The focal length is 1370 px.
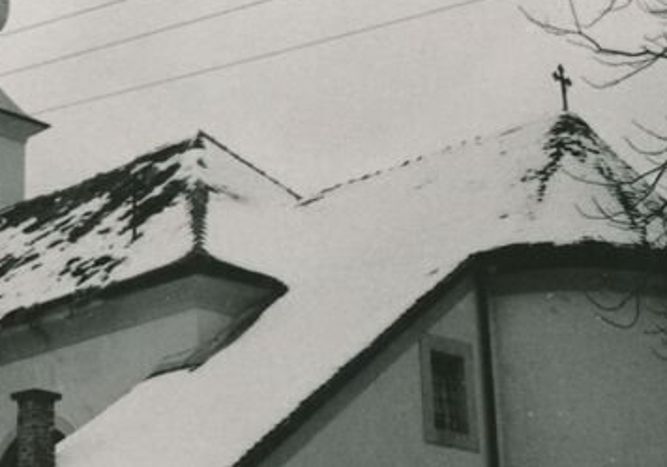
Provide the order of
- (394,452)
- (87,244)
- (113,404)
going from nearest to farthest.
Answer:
(394,452) → (113,404) → (87,244)

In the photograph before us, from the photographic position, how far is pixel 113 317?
61.6ft

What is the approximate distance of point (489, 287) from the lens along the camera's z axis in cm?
1675

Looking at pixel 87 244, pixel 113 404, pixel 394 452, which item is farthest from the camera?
pixel 87 244

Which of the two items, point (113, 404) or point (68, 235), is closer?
point (113, 404)

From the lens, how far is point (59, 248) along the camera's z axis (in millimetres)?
21912

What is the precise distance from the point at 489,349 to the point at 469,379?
19.3 inches

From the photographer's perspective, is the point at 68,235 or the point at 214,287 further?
the point at 68,235

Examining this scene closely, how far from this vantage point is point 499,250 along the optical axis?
16.5m

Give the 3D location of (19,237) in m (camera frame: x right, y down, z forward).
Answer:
(-5.58, 0.07, 24.25)

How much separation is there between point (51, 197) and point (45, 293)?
585 cm

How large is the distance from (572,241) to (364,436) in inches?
146

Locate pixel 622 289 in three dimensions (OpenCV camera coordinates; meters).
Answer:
(3.55, 0.69, 16.99)

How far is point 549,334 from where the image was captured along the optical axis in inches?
649

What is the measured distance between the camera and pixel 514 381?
53.9ft

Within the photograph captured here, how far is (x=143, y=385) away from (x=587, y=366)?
18.0 ft

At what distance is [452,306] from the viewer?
16.2 m

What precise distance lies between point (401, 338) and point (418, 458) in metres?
1.34

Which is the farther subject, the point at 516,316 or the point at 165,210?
the point at 165,210

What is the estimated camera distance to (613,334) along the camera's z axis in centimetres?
1661

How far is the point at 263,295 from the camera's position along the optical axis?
18586 millimetres

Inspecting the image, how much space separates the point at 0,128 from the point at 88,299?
11.0 m

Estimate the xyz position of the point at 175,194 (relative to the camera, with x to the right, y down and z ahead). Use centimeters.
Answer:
(-242, -60, 2094)
